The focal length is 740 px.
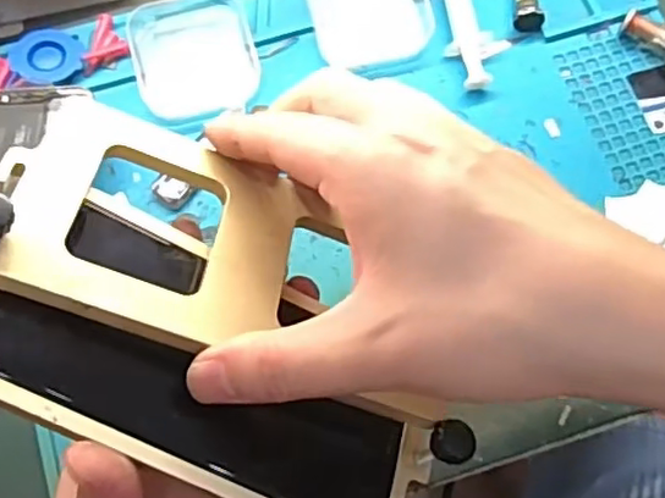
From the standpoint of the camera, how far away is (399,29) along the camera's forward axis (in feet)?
1.343

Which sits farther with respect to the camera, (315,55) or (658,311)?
(315,55)

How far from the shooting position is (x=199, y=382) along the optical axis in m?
0.220

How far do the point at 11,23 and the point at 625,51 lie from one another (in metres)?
0.337

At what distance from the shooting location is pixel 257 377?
21.1 cm

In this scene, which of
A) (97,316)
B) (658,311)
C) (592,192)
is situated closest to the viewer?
(658,311)

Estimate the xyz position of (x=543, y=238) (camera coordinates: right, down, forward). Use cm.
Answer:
(5.3, -0.2, 18.8)

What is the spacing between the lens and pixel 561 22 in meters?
0.422

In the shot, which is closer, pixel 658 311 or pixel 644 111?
pixel 658 311

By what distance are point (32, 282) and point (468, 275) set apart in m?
0.124

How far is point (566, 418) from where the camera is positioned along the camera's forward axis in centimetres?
34.6

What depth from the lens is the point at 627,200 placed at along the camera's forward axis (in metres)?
0.385

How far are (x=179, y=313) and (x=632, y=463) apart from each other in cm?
46.9

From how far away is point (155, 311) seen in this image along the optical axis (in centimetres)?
22.3

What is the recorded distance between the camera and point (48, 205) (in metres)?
0.229

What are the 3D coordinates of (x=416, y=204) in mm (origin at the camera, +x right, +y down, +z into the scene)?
(22, -12, 196)

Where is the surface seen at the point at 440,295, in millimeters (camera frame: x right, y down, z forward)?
(28, 12, 192)

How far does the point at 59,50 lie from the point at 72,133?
170 mm

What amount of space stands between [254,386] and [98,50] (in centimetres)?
25.9

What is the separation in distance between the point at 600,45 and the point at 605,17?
1.7 cm

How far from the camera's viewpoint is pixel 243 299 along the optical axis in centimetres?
23.9

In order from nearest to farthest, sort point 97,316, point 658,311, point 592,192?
point 658,311
point 97,316
point 592,192

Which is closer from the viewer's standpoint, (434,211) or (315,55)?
(434,211)
